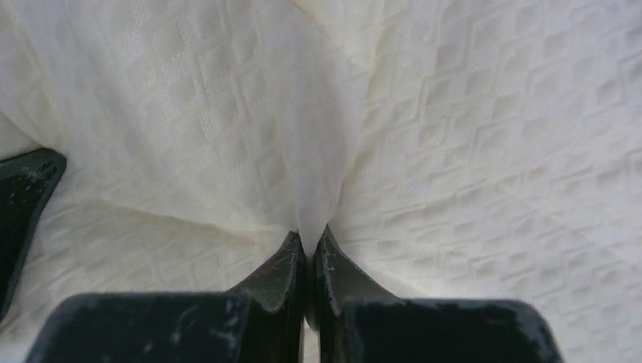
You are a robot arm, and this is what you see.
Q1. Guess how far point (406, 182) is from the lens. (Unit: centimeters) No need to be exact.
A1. 15cm

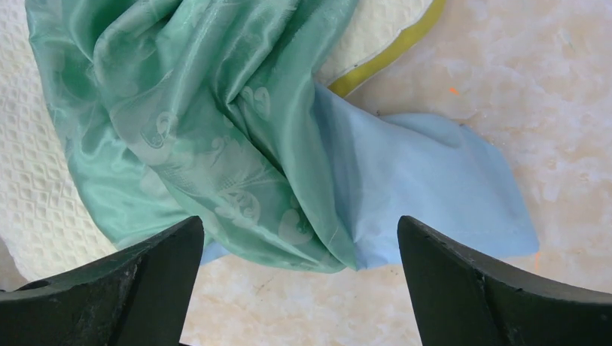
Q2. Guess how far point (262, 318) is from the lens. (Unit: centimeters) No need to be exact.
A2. 37cm

